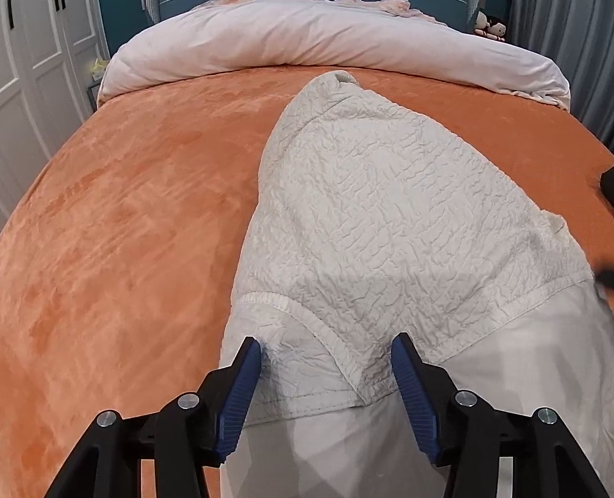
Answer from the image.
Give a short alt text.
Gripper over a pale garment on an orange bed
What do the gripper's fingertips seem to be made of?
Dark rubber or plastic
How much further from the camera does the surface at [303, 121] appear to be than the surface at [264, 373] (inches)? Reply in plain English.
The extra depth of the surface at [303, 121] over the surface at [264, 373] is 3.4 inches.
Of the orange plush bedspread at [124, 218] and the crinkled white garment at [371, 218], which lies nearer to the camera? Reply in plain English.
Between the orange plush bedspread at [124, 218] and the crinkled white garment at [371, 218], the one that comes first in depth is the crinkled white garment.
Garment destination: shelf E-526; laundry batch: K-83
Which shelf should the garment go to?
Shelf E-526
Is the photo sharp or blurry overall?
It is mostly sharp, with the pale fabric's texture clearly visible.
